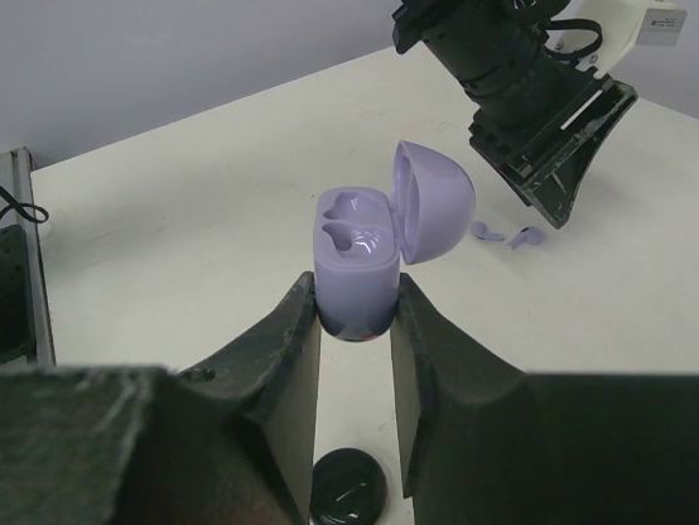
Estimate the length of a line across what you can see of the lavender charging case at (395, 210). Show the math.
True span ≈ 4.6 cm
Edges: (318, 306), (442, 154)
Span in pixels = √((442 − 318)² + (306 − 154)²) = 196 px
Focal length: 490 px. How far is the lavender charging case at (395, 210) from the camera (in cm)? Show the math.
Depth = focal length × true span ÷ span in pixels = 490 × 4.6 ÷ 196 = 11.5 cm
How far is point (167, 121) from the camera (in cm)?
78.4
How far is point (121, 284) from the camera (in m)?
0.457
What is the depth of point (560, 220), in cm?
39.9
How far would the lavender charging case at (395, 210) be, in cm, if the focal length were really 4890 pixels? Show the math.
Depth = focal length × true span ÷ span in pixels = 4890 × 4.6 ÷ 196 = 114.8 cm
